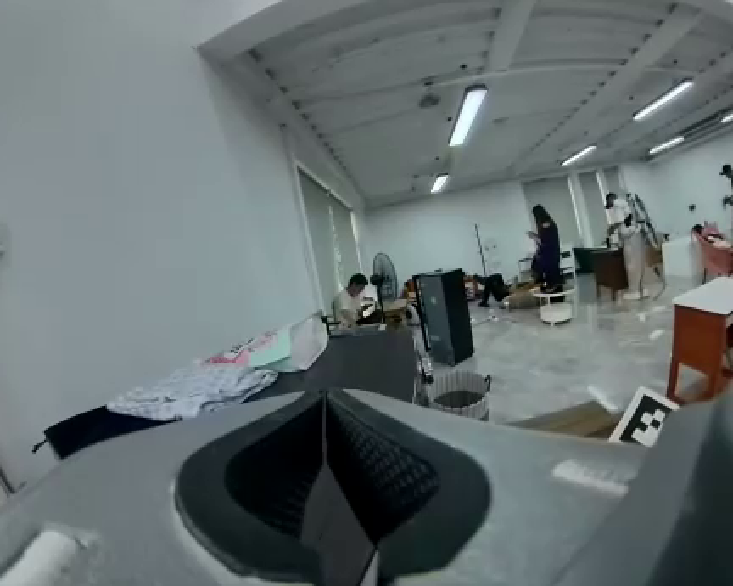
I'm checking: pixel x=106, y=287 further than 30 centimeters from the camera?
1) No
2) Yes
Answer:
2) Yes
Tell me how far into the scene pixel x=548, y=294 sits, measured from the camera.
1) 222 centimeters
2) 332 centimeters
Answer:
2) 332 centimeters
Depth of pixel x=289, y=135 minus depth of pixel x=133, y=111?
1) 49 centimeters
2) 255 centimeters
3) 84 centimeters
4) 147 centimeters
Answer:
4) 147 centimeters
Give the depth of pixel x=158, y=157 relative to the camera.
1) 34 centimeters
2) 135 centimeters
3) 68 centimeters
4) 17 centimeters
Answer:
3) 68 centimeters
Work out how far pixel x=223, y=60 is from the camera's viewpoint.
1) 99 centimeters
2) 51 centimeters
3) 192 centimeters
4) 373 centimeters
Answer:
1) 99 centimeters
